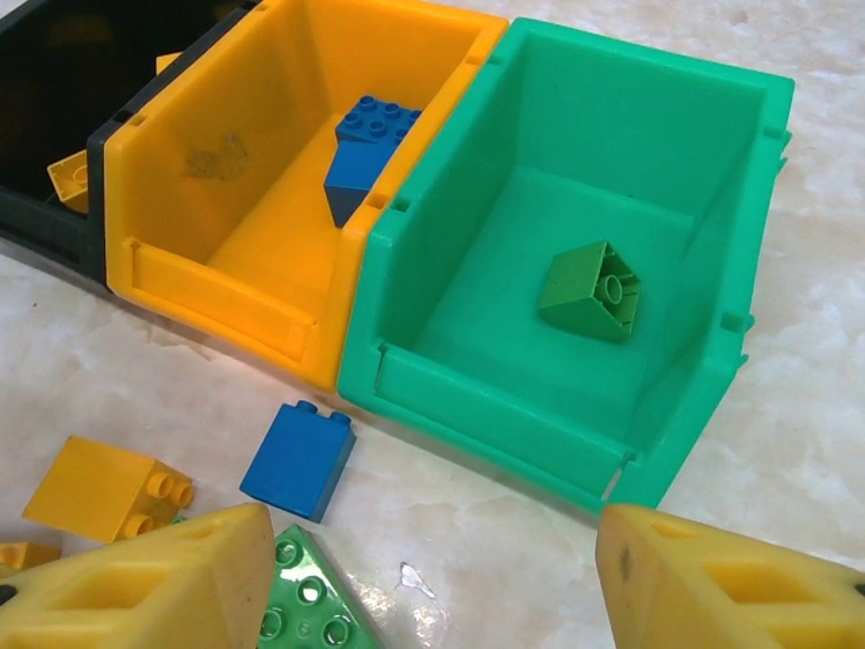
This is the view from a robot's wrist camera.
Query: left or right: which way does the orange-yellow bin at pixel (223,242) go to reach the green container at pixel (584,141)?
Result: Right.
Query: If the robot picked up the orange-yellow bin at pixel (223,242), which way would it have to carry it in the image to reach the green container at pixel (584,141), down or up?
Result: Up.
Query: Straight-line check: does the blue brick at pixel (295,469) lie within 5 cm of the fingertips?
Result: No.
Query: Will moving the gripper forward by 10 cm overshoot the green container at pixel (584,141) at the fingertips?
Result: No.
